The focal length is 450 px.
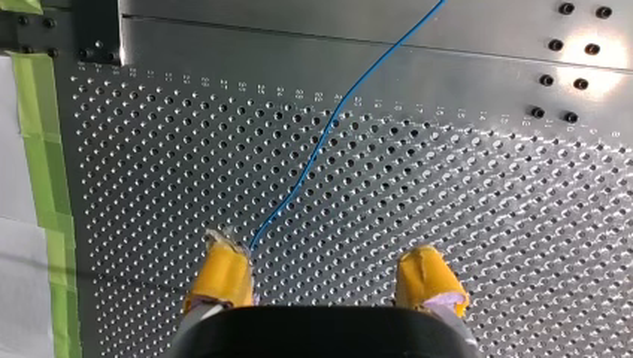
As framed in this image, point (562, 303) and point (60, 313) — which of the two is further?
point (60, 313)

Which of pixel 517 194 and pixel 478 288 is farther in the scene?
pixel 478 288

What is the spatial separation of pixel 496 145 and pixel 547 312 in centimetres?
20.0

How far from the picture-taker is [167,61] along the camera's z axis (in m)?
0.465

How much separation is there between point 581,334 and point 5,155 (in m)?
0.697

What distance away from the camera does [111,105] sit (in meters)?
0.493

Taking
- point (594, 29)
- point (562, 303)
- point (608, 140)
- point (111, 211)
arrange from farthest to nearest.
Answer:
point (111, 211) → point (562, 303) → point (608, 140) → point (594, 29)

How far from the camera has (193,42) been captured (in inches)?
17.83

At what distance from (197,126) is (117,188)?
13.5cm

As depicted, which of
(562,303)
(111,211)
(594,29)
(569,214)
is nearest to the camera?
(594,29)

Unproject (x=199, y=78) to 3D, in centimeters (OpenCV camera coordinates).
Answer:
(-12.3, -11.7, 46.6)

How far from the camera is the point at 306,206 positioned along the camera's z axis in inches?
19.62

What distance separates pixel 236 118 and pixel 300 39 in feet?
0.348

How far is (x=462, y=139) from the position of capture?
1.447 feet

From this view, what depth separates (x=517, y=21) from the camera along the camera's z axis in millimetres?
396

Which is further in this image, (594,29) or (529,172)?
(529,172)

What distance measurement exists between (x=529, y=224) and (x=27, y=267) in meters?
0.627

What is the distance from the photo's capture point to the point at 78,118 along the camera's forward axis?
50.6cm

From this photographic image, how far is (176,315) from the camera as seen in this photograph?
588 mm

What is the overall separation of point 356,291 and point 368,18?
0.298 metres

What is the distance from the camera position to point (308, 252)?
1.699 feet

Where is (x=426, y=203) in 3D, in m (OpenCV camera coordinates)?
(0.113, 0.013, 0.471)

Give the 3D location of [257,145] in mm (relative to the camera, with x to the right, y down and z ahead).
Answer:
(-65, -50, 481)
